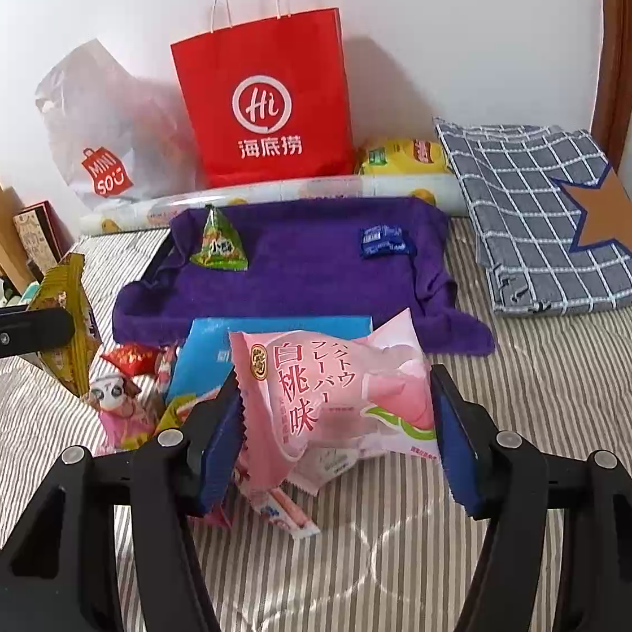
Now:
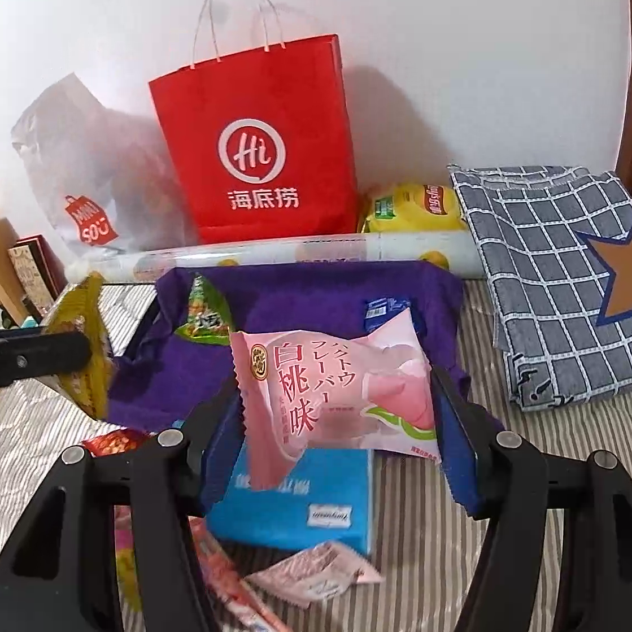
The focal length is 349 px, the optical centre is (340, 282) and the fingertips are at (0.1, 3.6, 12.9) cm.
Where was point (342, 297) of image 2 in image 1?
[341, 229]
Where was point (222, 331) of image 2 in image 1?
[234, 256]
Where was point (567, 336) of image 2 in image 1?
[543, 256]
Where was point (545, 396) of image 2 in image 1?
[524, 300]
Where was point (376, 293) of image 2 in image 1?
[371, 224]
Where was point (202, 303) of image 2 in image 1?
[216, 231]
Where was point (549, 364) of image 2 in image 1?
[526, 274]
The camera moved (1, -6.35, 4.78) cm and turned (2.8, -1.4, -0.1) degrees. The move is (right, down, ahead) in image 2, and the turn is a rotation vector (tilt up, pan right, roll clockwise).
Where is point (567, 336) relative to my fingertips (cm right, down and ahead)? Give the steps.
Same point in image 1: (543, 256)
Lens distortion: too large to triangulate
Estimated depth ≈ 28.0 cm
Right of the camera ≈ 21.9 cm
Down from the camera ≈ 5.2 cm
From the fingertips = (right, down, depth) - fingertips = (21.9, 5.2, 28.0) - (0.1, 3.6, 12.9) = (21.8, 1.6, 15.1) cm
Would closing now pinch that exact spot? no
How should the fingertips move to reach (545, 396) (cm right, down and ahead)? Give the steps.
Same point in image 1: (524, 300)
Lens distortion: too large to triangulate
Estimated depth ≈ 24.5 cm
Right of the camera ≈ 17.3 cm
Down from the camera ≈ 9.6 cm
From the fingertips = (right, down, depth) - fingertips = (17.3, 9.6, 24.5) - (0.1, 3.6, 12.9) = (17.2, 6.0, 11.6) cm
Would closing now pinch that exact spot? no
